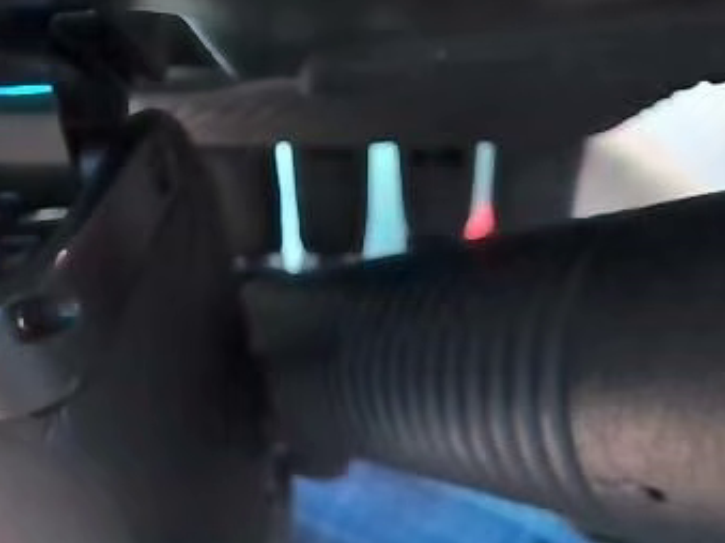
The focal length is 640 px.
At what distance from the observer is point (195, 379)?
7.2cm

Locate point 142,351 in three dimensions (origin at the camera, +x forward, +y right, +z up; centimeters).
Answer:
(6.4, -2.2, -0.8)

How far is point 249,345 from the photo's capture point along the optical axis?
8.4 centimetres

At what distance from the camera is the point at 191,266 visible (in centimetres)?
7.1

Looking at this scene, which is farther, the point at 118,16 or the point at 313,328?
the point at 313,328

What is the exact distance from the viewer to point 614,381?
2.65 inches

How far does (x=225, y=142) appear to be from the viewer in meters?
0.079

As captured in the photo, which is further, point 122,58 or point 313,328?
point 313,328

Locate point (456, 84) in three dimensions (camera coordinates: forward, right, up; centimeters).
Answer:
(6.5, 0.9, 1.7)

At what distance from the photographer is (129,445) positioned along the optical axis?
0.064 meters

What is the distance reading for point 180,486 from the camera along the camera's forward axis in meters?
0.071

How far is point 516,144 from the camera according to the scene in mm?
75

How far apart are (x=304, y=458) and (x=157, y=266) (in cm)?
4.0

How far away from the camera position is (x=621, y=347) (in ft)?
0.224

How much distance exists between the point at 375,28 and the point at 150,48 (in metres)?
0.020

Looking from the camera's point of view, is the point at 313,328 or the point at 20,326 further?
the point at 313,328

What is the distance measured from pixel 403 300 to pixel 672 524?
0.130 feet

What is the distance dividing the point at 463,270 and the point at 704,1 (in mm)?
35

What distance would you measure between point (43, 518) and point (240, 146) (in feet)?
0.156

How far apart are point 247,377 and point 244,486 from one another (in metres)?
0.014

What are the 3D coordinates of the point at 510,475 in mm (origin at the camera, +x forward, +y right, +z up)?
(71, 17, -23)
